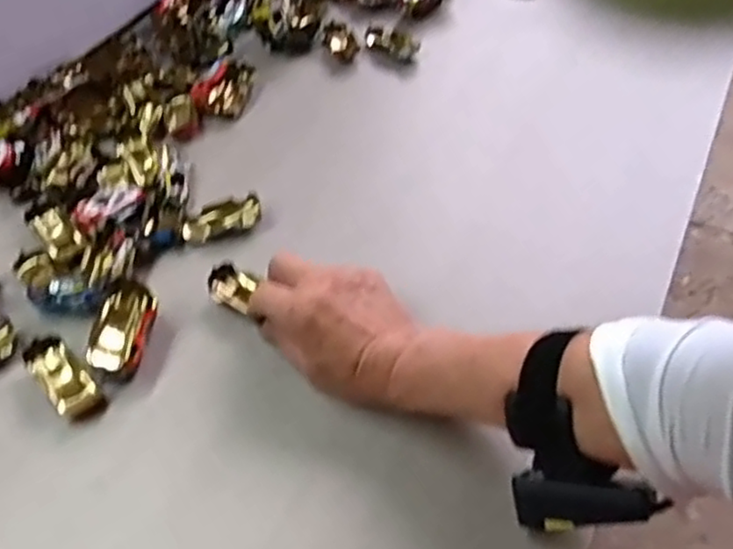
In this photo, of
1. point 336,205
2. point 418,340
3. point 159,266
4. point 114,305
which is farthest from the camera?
point 336,205

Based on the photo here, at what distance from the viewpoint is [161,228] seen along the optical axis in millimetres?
548

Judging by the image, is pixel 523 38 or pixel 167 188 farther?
pixel 523 38

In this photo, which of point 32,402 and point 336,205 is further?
point 336,205

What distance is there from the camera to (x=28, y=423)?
0.45 metres

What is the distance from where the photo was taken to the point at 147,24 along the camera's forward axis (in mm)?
737

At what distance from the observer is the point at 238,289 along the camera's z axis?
1.646 ft

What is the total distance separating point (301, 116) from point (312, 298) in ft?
0.92

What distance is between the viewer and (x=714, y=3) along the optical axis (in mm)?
786

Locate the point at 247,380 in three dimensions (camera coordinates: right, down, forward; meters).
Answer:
(-0.078, 0.070, 0.460)

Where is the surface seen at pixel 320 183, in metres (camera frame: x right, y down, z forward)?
(-0.039, -0.077, 0.596)

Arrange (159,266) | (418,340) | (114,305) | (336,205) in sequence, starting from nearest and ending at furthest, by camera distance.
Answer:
(418,340) < (114,305) < (159,266) < (336,205)

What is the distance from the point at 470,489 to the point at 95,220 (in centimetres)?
33.1

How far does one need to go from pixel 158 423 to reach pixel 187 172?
22.7cm

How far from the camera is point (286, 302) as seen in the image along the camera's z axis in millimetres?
434

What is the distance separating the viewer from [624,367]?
32.0 cm

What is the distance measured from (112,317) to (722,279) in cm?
132.5

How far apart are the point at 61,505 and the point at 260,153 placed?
32.7cm

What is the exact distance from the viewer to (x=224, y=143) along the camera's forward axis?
62.6 centimetres

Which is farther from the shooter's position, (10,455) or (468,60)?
(468,60)

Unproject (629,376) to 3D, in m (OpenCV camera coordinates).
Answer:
(0.119, 0.046, 0.317)

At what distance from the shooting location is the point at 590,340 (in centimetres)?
34.6

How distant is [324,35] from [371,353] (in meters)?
0.42
